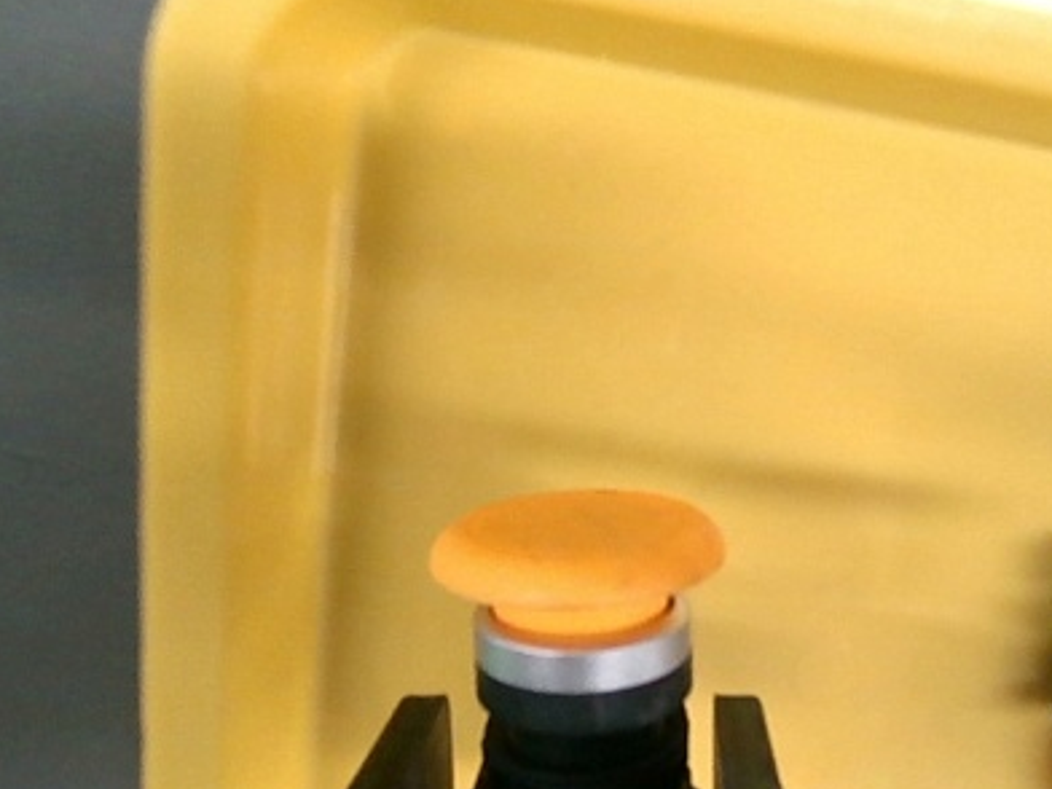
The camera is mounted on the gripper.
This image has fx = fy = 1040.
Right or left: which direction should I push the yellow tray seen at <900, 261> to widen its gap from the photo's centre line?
right

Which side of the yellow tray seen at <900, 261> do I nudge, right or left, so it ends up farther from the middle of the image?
left

